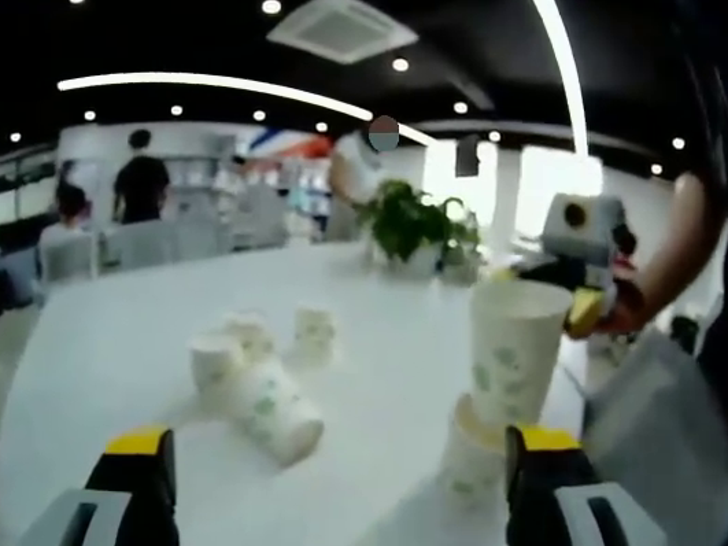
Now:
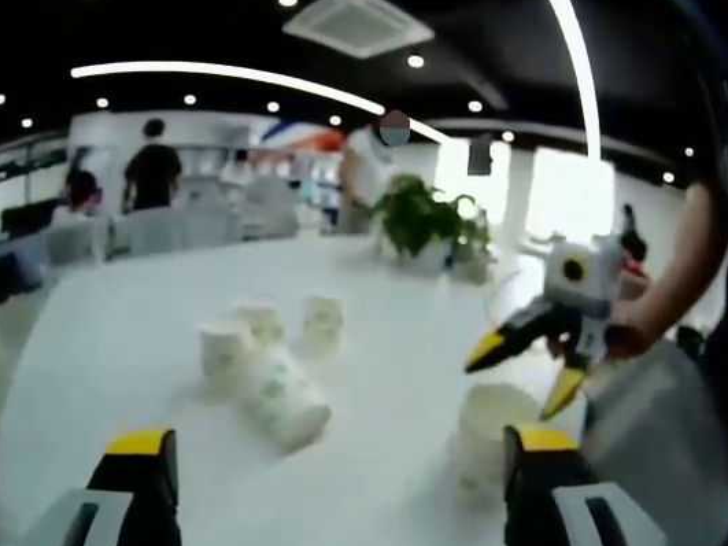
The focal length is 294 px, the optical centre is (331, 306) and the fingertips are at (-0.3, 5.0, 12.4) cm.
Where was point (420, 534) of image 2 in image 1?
[416, 543]
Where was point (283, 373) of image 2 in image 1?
[274, 389]
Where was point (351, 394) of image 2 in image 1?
[344, 406]
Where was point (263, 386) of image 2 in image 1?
[255, 403]
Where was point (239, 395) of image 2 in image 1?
[231, 413]
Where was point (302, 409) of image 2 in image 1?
[295, 426]
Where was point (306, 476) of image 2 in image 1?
[302, 491]
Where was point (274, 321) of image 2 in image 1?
[264, 337]
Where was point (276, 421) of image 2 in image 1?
[269, 439]
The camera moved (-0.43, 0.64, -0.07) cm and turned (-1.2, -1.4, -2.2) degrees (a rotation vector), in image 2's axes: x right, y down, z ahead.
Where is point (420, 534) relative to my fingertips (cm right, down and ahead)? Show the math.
Match in image 1: (416, 543)
Lens distortion: too large to triangulate
Depth by eye ≈ 16.5 cm
Right of the camera ≈ 6.7 cm
Down from the camera ≈ 17.2 cm
Offset = (right, down, depth) - fingertips = (6.7, 17.2, 16.5) - (-0.3, 5.0, 12.4) = (7.0, 12.2, 4.1) cm
Is that point where the fingertips would close? no
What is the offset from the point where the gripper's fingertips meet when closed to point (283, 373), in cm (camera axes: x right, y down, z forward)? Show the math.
Match in image 1: (274, 389)
Lens distortion: small
With the camera's turn undone = (274, 389) rotated by (1.2, 1.4, 2.2) degrees = (279, 380)
Disparity in y = 380 - 373 = 7 px, too small to triangulate
Depth by eye ≈ 26.7 cm
Right of the camera ≈ -4.5 cm
Down from the camera ≈ 6.3 cm
Offset = (right, down, depth) - fingertips = (-4.5, 6.3, 26.7) - (-0.3, 5.0, 12.4) = (-4.2, 1.3, 14.3) cm
Is that point where the fingertips would close? no
